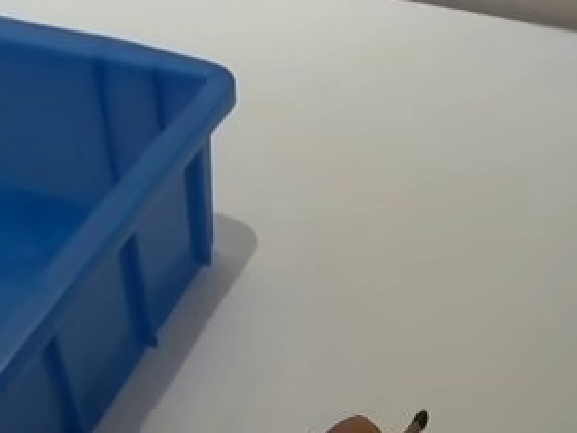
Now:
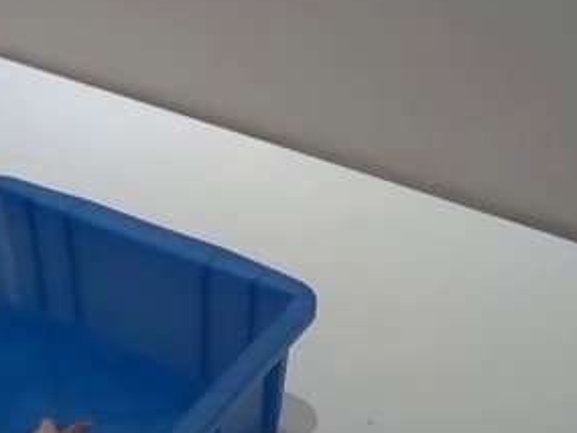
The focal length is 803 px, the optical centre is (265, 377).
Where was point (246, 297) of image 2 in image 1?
[152, 94]
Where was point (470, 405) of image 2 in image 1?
[428, 203]
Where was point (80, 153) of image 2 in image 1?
out of view
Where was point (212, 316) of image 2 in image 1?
[116, 128]
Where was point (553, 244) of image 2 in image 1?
[499, 29]
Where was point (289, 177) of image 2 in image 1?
out of view
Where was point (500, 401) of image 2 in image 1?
[461, 195]
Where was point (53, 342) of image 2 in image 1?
out of view
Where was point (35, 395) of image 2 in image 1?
out of view
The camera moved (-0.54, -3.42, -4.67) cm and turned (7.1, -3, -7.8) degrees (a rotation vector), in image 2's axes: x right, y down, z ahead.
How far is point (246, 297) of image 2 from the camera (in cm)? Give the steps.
Match in image 1: (152, 94)
Lens distortion: small
Corrected for the turn = (152, 94) rotated by (-7.1, 3, 7.8) degrees = (229, 193)
Parallax in y = 193 − 297 = -104 px
Pixels from centre = 193 − 377 = -184 px
Depth = (focal length × move down − pixels from centre × move ahead) / parallax = (803 × (-3.42) − (-184) × (-4.67)) / (-104) = (-2746.26 − 859.28) / (-104) = -3605.54 / (-104) = 34.7 cm
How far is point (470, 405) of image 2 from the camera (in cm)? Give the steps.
Match in image 1: (428, 203)
Lens distortion: small
Corrected for the turn = (428, 203) rotated by (-7.1, 3, 7.8) degrees = (484, 329)
Parallax in y = 329 − 405 = -76 px
Pixels from centre = 329 − 377 = -48 px
Depth = (focal length × move down − pixels from centre × move ahead) / parallax = (803 × (-3.42) − (-48) × (-4.67)) / (-76) = (-2746.26 − 224.16) / (-76) = -2970.42 / (-76) = 39.1 cm
